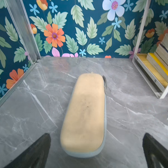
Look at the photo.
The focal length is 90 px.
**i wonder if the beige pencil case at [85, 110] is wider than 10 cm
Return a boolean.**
false

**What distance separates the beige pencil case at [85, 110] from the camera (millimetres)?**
Estimated at 167 mm.

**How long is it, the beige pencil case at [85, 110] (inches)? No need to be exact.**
It measures roughly 7 in.

